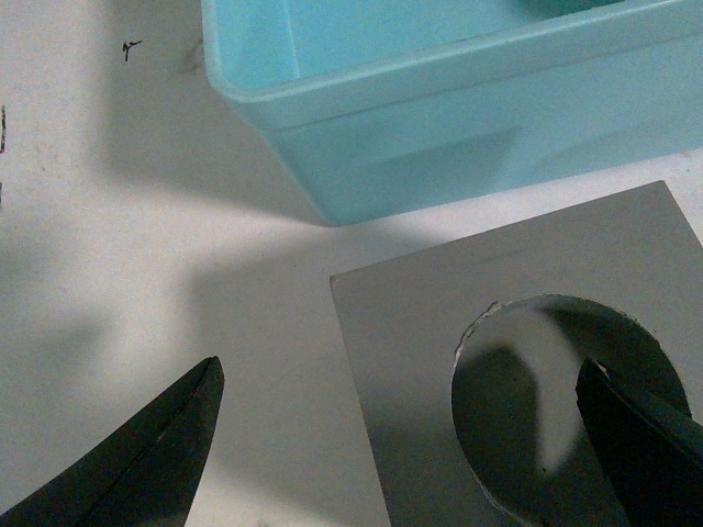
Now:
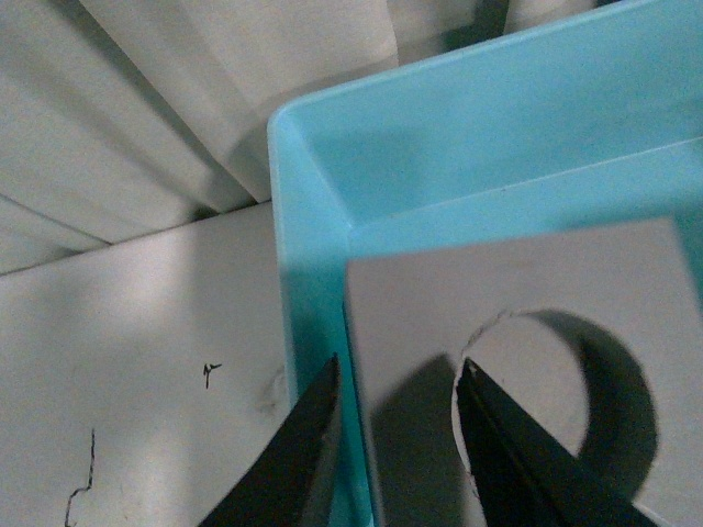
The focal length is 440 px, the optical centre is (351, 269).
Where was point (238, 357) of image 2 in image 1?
[160, 32]
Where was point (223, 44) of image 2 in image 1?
out of view
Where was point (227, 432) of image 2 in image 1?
[148, 92]
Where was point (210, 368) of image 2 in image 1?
[129, 45]
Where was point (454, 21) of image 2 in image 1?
out of view
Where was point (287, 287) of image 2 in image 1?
moved
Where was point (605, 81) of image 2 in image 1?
out of view
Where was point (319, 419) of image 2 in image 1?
on the gripper
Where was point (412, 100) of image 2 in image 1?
out of view
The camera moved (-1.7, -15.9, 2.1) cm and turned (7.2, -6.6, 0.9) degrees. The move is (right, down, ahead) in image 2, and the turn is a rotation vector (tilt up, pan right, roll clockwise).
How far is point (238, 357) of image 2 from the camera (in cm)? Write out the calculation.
Match in image 1: (160, 32)
Lens distortion: small
Corrected for the turn = (160, 32) rotated by (-7.2, 6.6, -0.9) degrees = (223, 109)
Disparity in y = 109 - 357 = -248 px
Pixels from centre = 109 - 269 = -160 px
Depth = (focal length * move down - pixels from centre * move ahead) / disparity = (440 * (-15.9) - (-160) * 2.1) / (-248) = (-6996 - (-336)) / (-248) = -6660 / (-248) = 26.9 cm
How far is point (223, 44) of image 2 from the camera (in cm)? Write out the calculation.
Match in image 1: out of view, so can't triangulate
Depth ~ 17.1 cm
